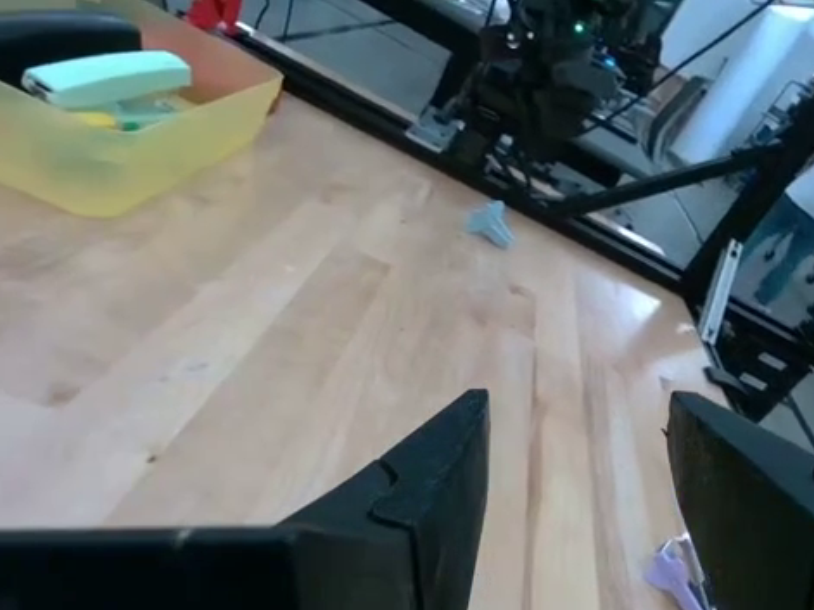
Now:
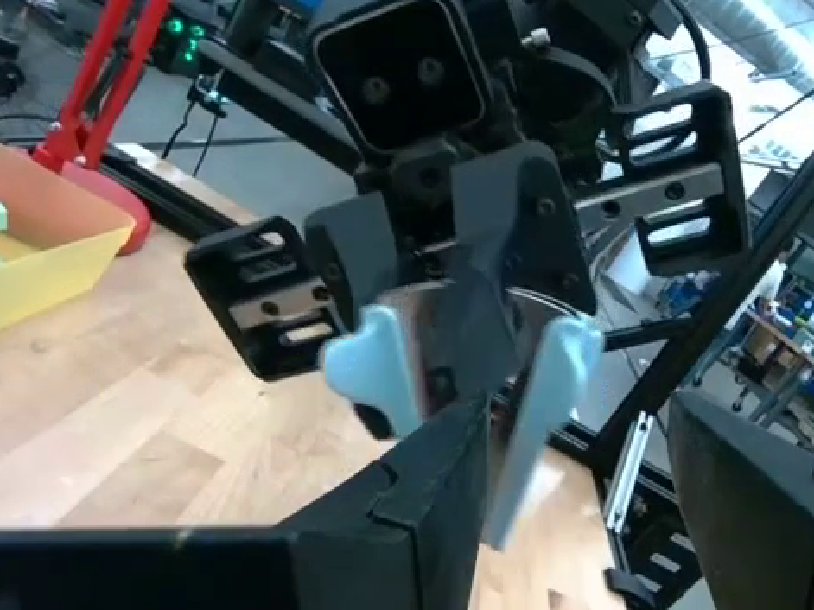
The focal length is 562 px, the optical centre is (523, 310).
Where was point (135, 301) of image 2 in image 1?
[289, 149]
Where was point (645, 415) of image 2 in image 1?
[735, 243]
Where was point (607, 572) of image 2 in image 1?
[706, 370]
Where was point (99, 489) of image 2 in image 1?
[314, 276]
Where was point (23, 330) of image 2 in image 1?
[222, 167]
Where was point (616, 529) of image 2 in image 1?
[710, 342]
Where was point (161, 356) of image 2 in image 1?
[321, 190]
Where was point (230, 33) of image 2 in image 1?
out of view
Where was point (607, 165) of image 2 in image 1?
out of view
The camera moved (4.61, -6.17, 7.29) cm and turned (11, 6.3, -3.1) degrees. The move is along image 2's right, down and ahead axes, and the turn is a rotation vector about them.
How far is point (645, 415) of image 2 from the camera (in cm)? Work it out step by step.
Match in image 1: (735, 243)
Lens distortion: small
With the camera's turn undone = (735, 243) rotated by (-11, -6.3, 3.1) degrees = (667, 361)
Shift in y = 361 − 415 = -54 px
Pixels from centre = 361 − 310 = 51 px
Depth = (focal length × move down − pixels from centre × move ahead) / shift = (562 × (-6.17) − 51 × 7.29) / (-54) = (-3467.54 − 371.79) / (-54) = -3839.33 / (-54) = 71.1 cm
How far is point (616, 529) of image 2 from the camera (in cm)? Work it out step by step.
Match in image 1: (710, 342)
Lens distortion: small
With the camera's turn undone = (710, 342) rotated by (-11, -6.3, 3.1) degrees = (643, 459)
Shift in y = 459 − 529 = -70 px
Pixels from centre = 459 − 310 = 149 px
Depth = (focal length × move down − pixels from centre × move ahead) / shift = (562 × (-6.17) − 149 × 7.29) / (-70) = (-3467.54 − 1086.21) / (-70) = -4553.75 / (-70) = 65.1 cm
